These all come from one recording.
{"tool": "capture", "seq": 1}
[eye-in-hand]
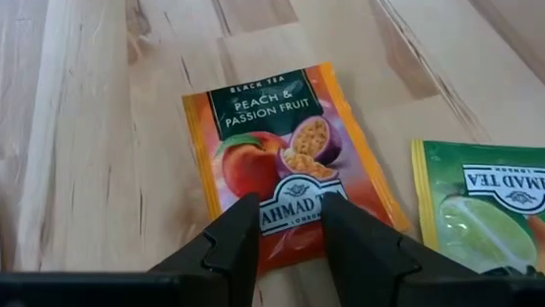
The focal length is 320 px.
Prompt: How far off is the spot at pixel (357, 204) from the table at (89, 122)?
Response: 3.5 inches

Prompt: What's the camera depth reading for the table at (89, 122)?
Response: 4.1 inches

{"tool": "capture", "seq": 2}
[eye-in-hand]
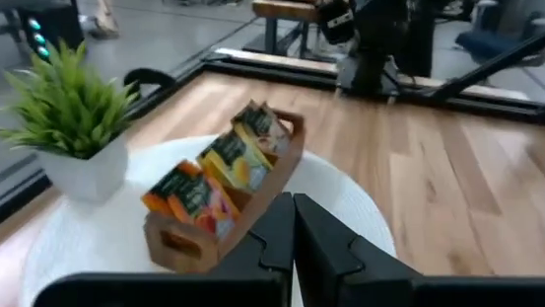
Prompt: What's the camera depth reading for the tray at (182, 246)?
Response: 11.0 inches

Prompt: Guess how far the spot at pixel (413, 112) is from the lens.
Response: 24.7 inches

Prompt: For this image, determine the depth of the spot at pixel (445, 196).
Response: 16.4 inches

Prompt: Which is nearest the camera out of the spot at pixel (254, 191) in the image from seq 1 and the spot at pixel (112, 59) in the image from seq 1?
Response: The spot at pixel (254, 191) in the image from seq 1

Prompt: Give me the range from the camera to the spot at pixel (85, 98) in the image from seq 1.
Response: 4.3 inches

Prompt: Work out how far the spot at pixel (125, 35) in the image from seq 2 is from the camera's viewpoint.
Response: 160.2 inches

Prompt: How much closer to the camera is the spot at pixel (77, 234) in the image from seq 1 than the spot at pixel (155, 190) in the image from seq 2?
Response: 7.7 inches

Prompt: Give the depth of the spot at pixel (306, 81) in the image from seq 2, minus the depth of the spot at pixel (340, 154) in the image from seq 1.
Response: 23.7 inches

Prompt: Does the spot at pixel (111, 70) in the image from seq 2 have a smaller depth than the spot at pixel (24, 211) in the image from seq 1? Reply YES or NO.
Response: NO

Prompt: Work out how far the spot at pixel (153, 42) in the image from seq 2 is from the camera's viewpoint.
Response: 151.3 inches

